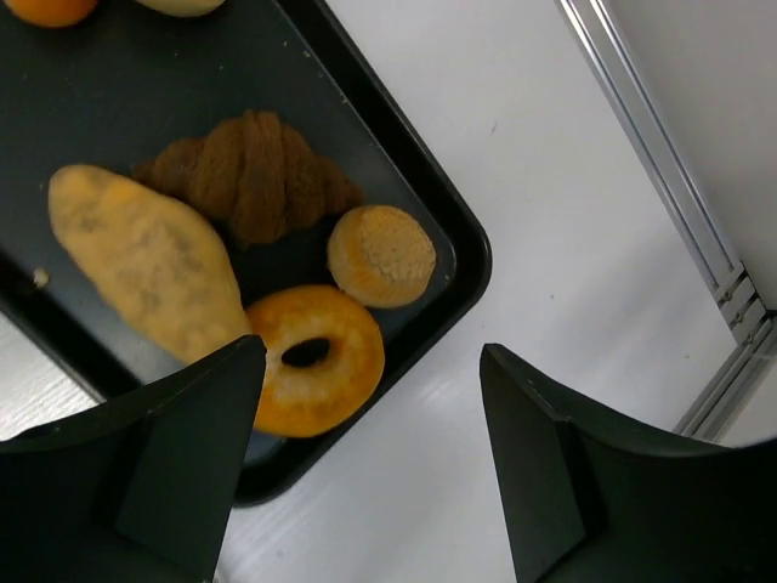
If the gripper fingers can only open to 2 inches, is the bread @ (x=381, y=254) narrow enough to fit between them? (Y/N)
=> N.
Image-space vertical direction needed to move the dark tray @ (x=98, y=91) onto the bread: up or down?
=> Down.
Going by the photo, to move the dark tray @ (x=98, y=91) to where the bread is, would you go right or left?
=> Right.
